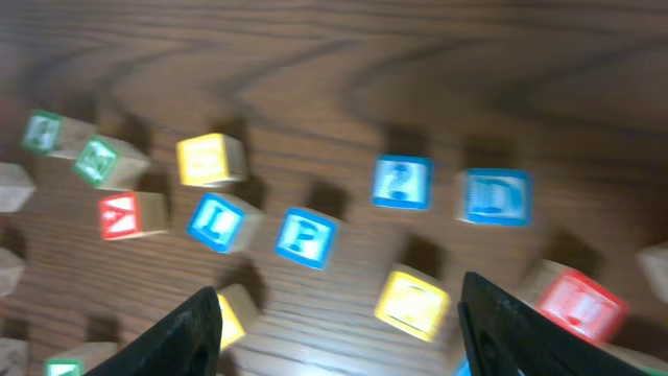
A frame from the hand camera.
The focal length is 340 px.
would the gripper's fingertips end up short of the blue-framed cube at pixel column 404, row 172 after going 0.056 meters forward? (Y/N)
Y
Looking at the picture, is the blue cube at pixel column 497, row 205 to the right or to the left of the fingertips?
Right
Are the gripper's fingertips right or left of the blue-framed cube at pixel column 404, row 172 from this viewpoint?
Left
